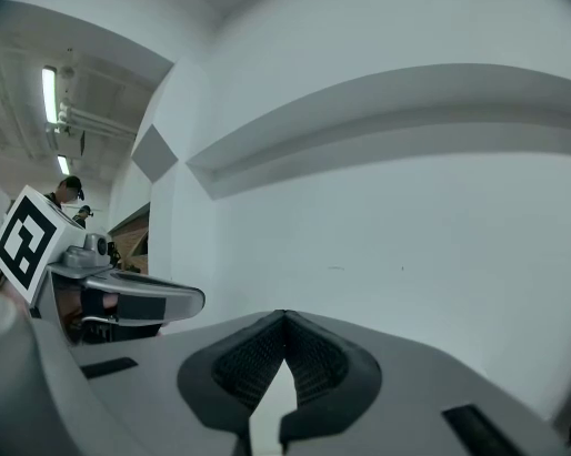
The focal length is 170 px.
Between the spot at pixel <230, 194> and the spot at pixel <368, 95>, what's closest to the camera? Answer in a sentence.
Checking the spot at pixel <230, 194> against the spot at pixel <368, 95>, the one with less depth is the spot at pixel <368, 95>.

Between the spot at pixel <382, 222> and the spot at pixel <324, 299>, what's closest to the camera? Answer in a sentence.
Checking the spot at pixel <382, 222> against the spot at pixel <324, 299>, the one with less depth is the spot at pixel <382, 222>.

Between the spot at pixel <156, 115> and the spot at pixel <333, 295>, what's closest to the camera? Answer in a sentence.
Checking the spot at pixel <156, 115> against the spot at pixel <333, 295>, the one with less depth is the spot at pixel <333, 295>.

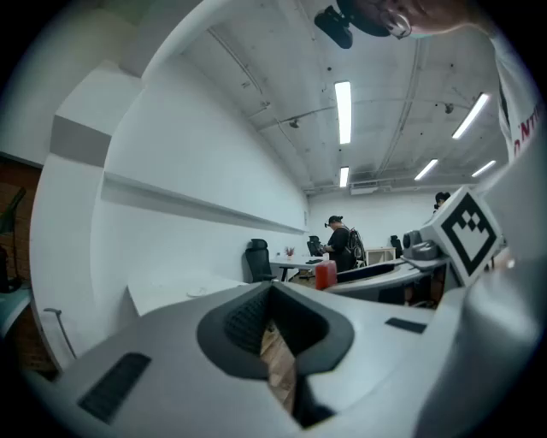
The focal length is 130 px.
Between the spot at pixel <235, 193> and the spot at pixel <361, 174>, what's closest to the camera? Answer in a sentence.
Checking the spot at pixel <235, 193> against the spot at pixel <361, 174>, the one with less depth is the spot at pixel <235, 193>.

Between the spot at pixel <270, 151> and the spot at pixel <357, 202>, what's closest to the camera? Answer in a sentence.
Checking the spot at pixel <270, 151> against the spot at pixel <357, 202>, the one with less depth is the spot at pixel <270, 151>.

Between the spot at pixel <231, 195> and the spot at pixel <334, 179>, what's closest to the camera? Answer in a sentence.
Checking the spot at pixel <231, 195> against the spot at pixel <334, 179>, the one with less depth is the spot at pixel <231, 195>.

